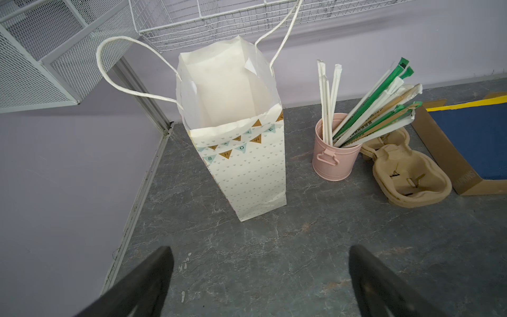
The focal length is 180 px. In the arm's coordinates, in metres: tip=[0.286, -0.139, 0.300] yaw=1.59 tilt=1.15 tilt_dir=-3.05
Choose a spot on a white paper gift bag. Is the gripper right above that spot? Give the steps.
White paper gift bag: pixel (228, 99)
Spot straight below the gripper: (279, 295)
Error right in the picture: about -0.081 m
Error up in the picture: about 0.333 m
Picture right, in the arm's axes = (cos(yaw), sin(yaw)) = (cos(1.59), sin(1.59)) = (-0.019, 1.000)
Picture up, in the arm's axes = (-sin(yaw), cos(yaw)) = (-1.000, -0.019)
Move = error right * picture right + error up * picture up = -0.081 * (-0.019, 1.000) + 0.333 * (-1.000, -0.019) = (-0.331, -0.087) m
Goal = tip + move = (0.286, -0.139) + (-0.331, -0.087) = (-0.045, -0.226) m
Length of the move = sqrt((-0.331)^2 + (-0.087)^2) = 0.342 m
Lined up (within 0.02 m)? 0.342 >= 0.02, so no
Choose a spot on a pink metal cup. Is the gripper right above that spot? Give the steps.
Pink metal cup: pixel (333, 160)
Spot straight below the gripper: (279, 295)
Error right in the picture: about 0.131 m
Error up in the picture: about 0.202 m
Picture right, in the arm's axes = (cos(yaw), sin(yaw)) = (cos(1.59), sin(1.59)) = (-0.019, 1.000)
Picture up, in the arm's axes = (-sin(yaw), cos(yaw)) = (-1.000, -0.019)
Move = error right * picture right + error up * picture up = 0.131 * (-0.019, 1.000) + 0.202 * (-1.000, -0.019) = (-0.204, 0.127) m
Goal = tip + move = (0.286, -0.139) + (-0.204, 0.127) = (0.082, -0.012) m
Length of the move = sqrt((-0.204)^2 + 0.127^2) = 0.240 m
Lined up (within 0.02 m)? 0.240 >= 0.02, so no
